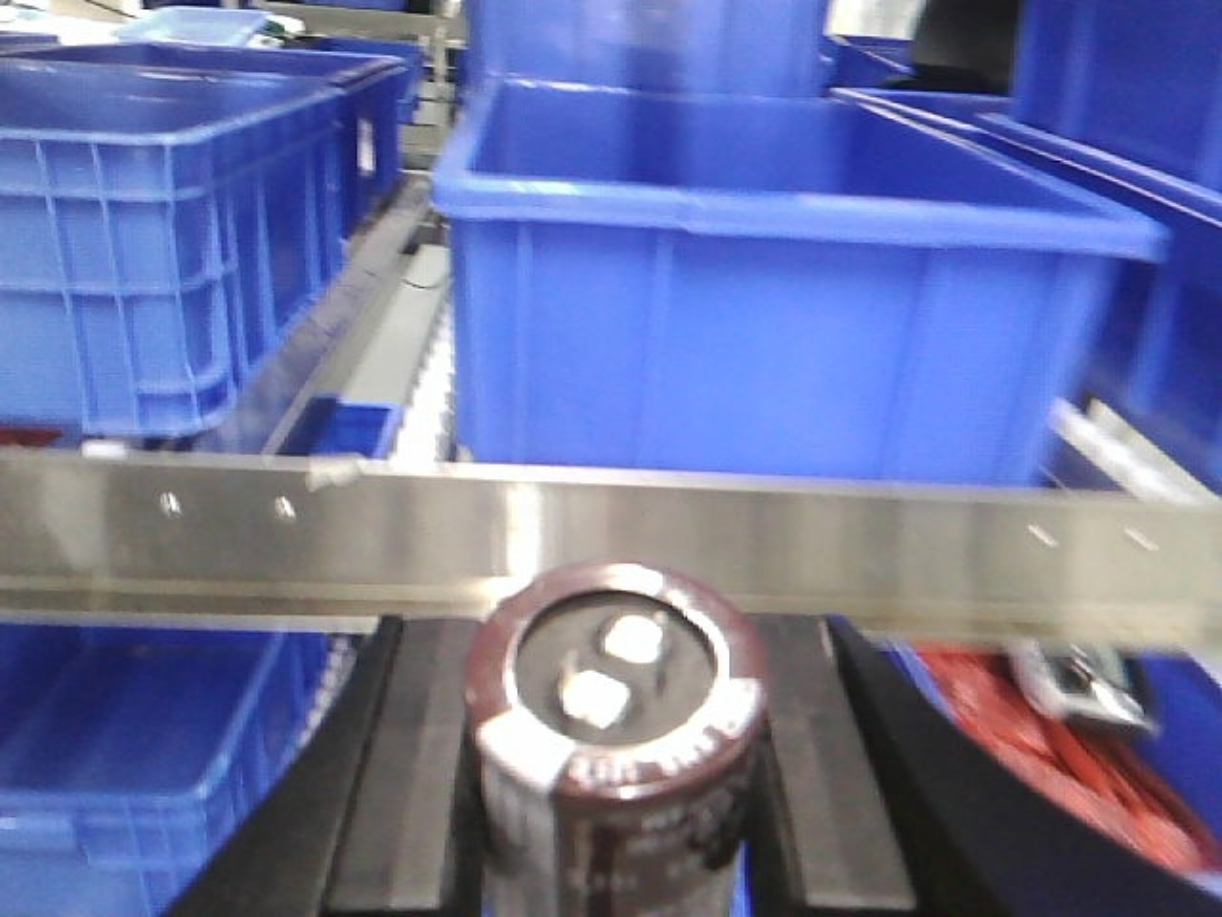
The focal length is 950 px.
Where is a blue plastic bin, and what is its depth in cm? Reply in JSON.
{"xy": [172, 205], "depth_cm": 49.1}
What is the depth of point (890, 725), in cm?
8.7
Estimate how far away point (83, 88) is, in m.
0.83
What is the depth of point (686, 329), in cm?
48.7
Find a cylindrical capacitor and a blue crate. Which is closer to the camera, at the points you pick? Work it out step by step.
Cylindrical capacitor: pixel (617, 673), depth ≈ 9.0 cm
Blue crate: pixel (707, 285), depth ≈ 47.4 cm
Compare the depths: 9.0 < 47.4
Answer: cylindrical capacitor
